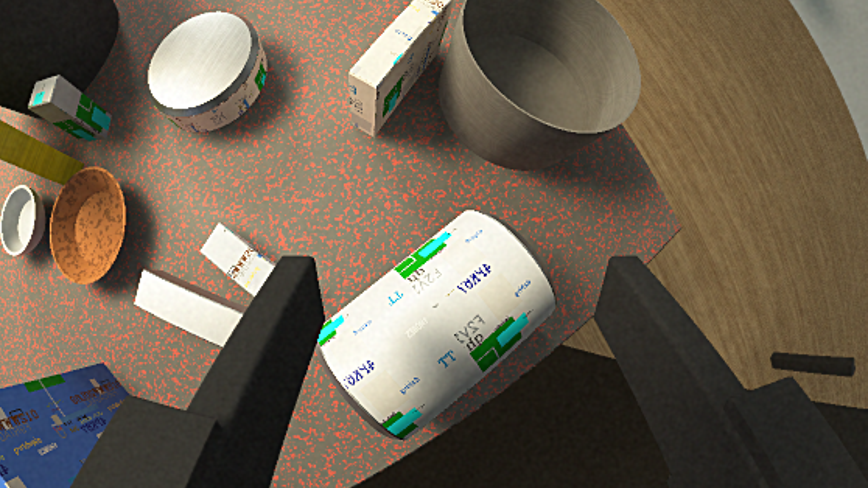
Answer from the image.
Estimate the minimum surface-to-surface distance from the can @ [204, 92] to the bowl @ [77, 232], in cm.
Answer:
5
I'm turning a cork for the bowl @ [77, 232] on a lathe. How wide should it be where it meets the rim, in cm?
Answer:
8
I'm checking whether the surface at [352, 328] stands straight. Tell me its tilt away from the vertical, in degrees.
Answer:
40
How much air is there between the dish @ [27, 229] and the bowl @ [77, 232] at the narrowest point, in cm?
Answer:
2
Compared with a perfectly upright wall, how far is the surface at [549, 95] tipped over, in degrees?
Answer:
90
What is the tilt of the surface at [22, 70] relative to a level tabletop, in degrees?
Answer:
83
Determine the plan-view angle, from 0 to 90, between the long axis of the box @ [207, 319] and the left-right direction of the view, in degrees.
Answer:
17
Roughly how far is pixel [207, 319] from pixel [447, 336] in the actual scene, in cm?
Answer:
14
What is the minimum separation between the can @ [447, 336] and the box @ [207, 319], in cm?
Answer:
4
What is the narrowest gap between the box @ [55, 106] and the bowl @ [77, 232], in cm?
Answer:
3
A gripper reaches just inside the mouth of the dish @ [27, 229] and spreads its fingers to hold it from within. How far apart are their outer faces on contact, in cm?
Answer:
5
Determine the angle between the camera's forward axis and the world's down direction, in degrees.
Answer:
11
